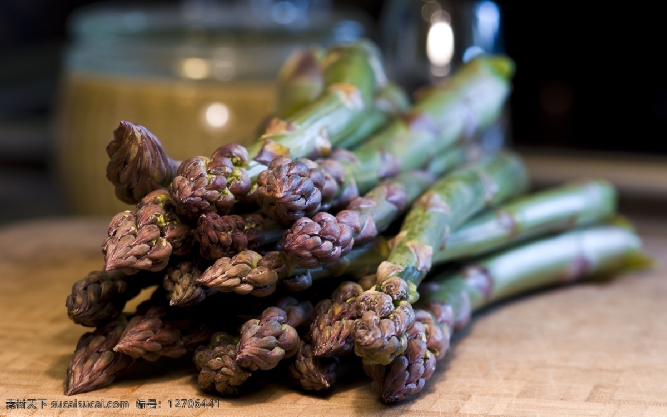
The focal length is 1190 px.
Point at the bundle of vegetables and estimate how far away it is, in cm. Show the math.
Position in the image: (333, 229)
Edge pixels: (69, 297), (610, 185)
Apparent size = sqrt((610 - 69)^2 + (297 - 185)^2) = 552 px
True size: about 14.2 cm
Depth = focal length * true size / apparent size = 1190 * 14.2 / 552 = 30.6 cm
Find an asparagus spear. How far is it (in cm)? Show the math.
Position in the image: (496, 287)
Edge pixels: (366, 369), (626, 229)
Apparent size = sqrt((626 - 366)^2 + (369 - 229)^2) = 295 px
True size: about 9.0 cm
Depth = focal length * true size / apparent size = 1190 * 9.0 / 295 = 36.3 cm
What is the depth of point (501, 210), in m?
0.365
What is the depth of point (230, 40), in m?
0.470
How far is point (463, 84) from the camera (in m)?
0.385
